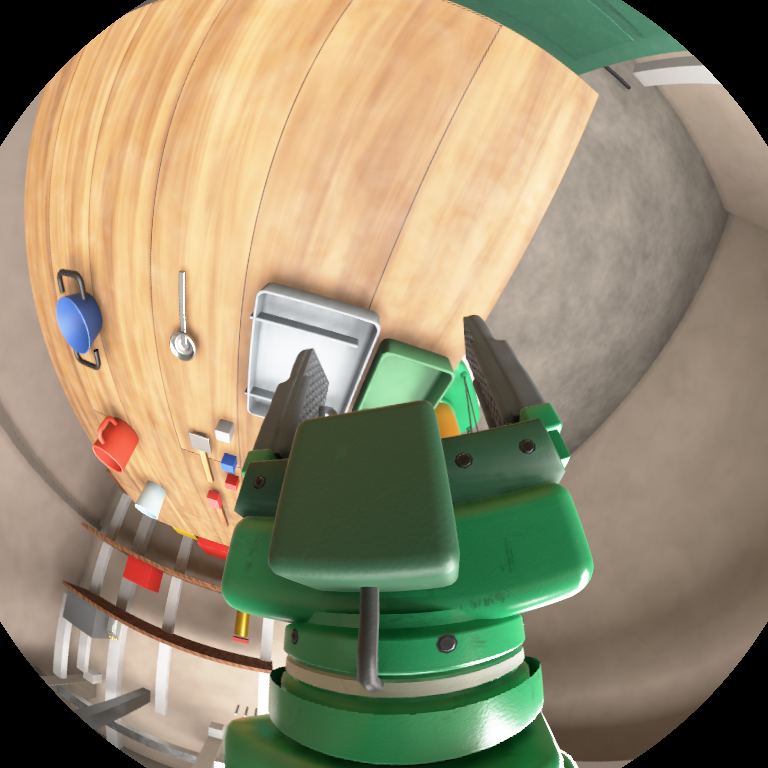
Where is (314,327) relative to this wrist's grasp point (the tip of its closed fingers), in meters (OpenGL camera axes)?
(-0.078, 0.041, -0.120)

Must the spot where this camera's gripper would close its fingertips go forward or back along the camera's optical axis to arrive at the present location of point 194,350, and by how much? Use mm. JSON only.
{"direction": "forward", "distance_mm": 128}

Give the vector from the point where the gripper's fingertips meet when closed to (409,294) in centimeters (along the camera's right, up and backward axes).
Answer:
(2.3, 7.5, -11.7)

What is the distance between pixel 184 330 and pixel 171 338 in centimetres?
2.4

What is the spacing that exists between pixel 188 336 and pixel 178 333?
15 millimetres

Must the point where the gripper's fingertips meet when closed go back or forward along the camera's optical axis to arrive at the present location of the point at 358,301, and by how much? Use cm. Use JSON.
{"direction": "forward", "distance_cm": 12.0}

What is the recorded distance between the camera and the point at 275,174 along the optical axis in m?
0.186

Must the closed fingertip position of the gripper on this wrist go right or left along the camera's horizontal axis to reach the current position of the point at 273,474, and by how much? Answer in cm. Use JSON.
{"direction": "left", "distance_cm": 3.8}

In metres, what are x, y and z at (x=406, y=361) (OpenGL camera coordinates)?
(0.027, 0.027, -0.323)

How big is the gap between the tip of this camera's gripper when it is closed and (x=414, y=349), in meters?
0.150

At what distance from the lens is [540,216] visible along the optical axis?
0.213 meters

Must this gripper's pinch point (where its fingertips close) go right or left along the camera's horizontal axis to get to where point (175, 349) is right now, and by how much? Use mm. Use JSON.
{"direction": "left", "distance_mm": 281}

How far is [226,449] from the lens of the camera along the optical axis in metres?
0.436

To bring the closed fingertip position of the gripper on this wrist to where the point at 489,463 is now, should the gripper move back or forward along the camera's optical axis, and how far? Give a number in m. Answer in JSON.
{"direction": "back", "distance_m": 0.093}

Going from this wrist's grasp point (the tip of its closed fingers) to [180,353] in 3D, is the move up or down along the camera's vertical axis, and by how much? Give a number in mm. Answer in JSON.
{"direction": "up", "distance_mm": 22}

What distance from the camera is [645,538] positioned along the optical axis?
1012 millimetres

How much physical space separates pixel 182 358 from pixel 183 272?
11.7cm

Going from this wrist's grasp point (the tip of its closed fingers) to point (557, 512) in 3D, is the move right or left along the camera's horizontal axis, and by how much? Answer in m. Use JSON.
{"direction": "right", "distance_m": 0.035}

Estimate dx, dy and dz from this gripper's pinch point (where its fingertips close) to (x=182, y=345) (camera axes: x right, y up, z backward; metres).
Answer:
(-0.269, 0.032, -0.131)

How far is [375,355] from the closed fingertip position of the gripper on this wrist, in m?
0.155
